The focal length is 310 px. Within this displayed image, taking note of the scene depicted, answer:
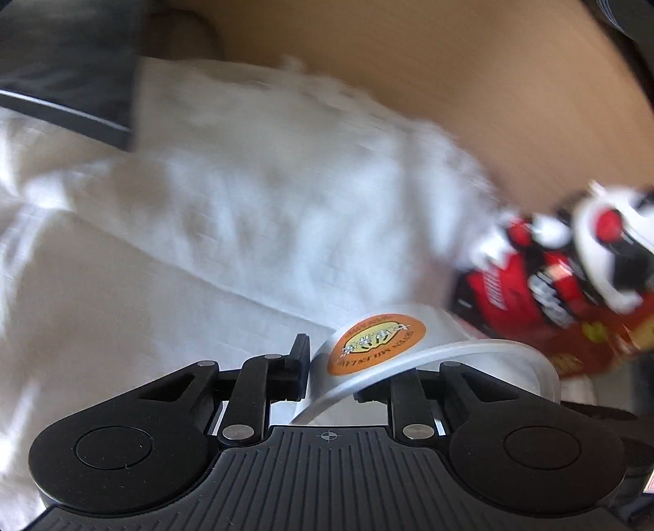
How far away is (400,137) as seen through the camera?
215mm

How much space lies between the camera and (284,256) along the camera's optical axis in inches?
8.64

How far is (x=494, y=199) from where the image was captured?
9.99 inches

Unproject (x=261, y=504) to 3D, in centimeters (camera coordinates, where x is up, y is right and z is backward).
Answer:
(-4.1, -1.1, -4.0)

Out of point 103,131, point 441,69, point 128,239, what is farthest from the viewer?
point 441,69

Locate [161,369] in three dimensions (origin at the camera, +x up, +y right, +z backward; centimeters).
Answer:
(-6.7, -11.1, -17.5)

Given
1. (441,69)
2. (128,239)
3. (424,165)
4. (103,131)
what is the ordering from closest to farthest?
(103,131)
(128,239)
(441,69)
(424,165)

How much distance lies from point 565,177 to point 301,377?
0.303 meters

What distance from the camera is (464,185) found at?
0.797ft

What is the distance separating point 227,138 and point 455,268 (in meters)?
0.247

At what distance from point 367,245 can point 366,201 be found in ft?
0.112

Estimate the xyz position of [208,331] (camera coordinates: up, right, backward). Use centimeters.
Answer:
(-4.3, -8.2, -19.6)

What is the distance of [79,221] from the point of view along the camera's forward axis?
142 mm

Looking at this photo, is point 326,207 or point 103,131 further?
point 326,207

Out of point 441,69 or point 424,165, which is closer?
point 441,69

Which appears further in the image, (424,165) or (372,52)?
(424,165)

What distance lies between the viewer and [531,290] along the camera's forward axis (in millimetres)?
207

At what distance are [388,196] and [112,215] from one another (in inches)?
7.98

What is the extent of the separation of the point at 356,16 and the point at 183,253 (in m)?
0.213

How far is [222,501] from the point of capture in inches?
1.55

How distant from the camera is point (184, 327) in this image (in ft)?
0.621

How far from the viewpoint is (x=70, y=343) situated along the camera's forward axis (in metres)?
0.139

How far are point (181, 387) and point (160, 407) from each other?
0.017 metres
